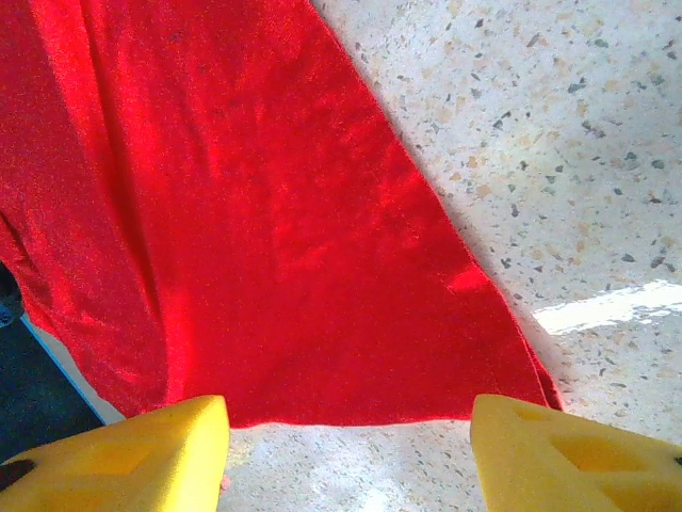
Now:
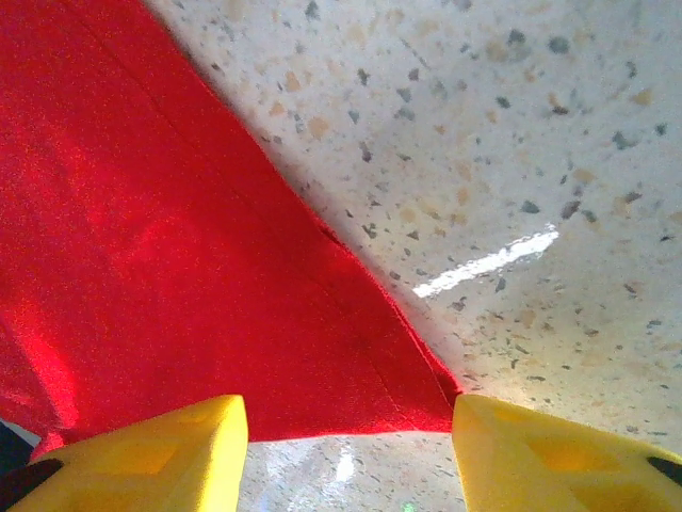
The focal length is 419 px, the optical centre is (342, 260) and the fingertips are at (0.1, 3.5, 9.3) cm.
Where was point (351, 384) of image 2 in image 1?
[467, 377]
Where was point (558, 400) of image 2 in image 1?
[635, 405]
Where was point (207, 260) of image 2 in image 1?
[367, 271]
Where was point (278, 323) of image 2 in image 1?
[413, 325]
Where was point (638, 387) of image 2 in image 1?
out of view
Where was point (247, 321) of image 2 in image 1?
[386, 322]
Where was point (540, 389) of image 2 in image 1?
[621, 395]
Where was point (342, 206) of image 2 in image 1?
[488, 244]
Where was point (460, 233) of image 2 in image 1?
[575, 270]
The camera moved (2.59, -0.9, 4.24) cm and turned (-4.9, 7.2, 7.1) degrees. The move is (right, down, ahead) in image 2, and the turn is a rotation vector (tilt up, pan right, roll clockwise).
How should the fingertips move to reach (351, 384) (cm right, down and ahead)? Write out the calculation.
In image 1: (467, 377)
Lens distortion: small
Corrected for the turn = (467, 377) rotated by (4.9, -7.2, -7.1) degrees = (420, 324)
Disparity in x = 420 - 351 = 69 px
Pixels from centre = 420 - 342 = 78 px
Depth = (focal length * move right - pixels from centre * move ahead) / disparity = (419 * 2.59 - 78 * 4.24) / 69 = (1085.21 - 330.72) / 69 = 754.49 / 69 = 10.9 cm
Right of the camera = (x - centre x) * depth / focal length = (351 - 342) * 10.9 / 419 = 0.2 cm
Down from the camera = (y - centre y) * depth / focal length = (384 - 260) * 10.9 / 419 = 3.2 cm
From the fingertips = (right, down, depth) - fingertips = (0.2, 3.2, 10.9) - (0.1, 3.5, 9.3) = (0.1, -0.3, 1.6) cm
Between the fingers? no
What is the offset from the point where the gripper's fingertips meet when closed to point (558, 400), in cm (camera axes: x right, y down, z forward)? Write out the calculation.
In image 1: (635, 405)
Lens distortion: small
Corrected for the turn = (635, 405) rotated by (4.9, -7.2, -7.1) degrees = (569, 326)
Disparity in y = 326 - 400 = -74 px
Pixels from centre = 326 - 260 = 66 px
Depth = (focal length * move down - pixels from centre * move ahead) / disparity = (419 * (-0.9) - 66 * 4.24) / (-74) = (-377.1 - 279.84) / (-74) = -656.94 / (-74) = 8.9 cm
Right of the camera = (x - centre x) * depth / focal length = (558 - 342) * 8.9 / 419 = 4.6 cm
Down from the camera = (y - centre y) * depth / focal length = (400 - 260) * 8.9 / 419 = 3.0 cm
From the fingertips = (right, down, depth) - fingertips = (4.6, 3.0, 8.9) - (0.1, 3.5, 9.3) = (4.5, -0.5, -0.4) cm
Between the fingers? maybe
